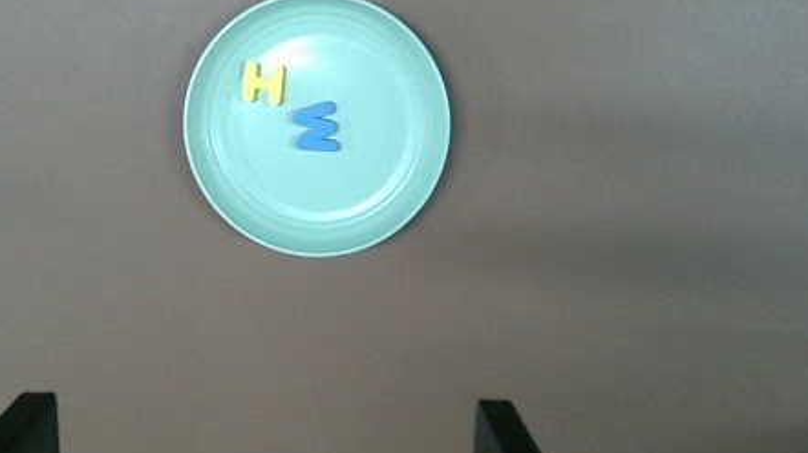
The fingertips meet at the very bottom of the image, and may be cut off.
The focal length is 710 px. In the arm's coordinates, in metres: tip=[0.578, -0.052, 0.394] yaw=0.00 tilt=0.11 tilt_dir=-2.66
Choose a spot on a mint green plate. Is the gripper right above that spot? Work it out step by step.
Mint green plate: at (317, 168)
Spot straight below the gripper: (347, 177)
Gap right in the image: about -0.023 m
Gap up in the image: about 0.006 m
Image right, in the arm's axes = (cos(yaw), sin(yaw)) = (cos(0.00), sin(0.00)) = (1.000, 0.000)
Image up, in the arm's axes = (-sin(yaw), cos(yaw)) = (0.000, 1.000)
Move = gap right * image right + gap up * image up = -0.023 * (1.000, 0.000) + 0.006 * (0.000, 1.000) = (-0.023, 0.006) m
Goal = tip + move = (0.578, -0.052) + (-0.023, 0.006) = (0.555, -0.046) m
Length of the move = sqrt((-0.023)^2 + 0.006^2) = 0.024 m
Lined up (within 0.02 m)? 0.024 >= 0.02, so no
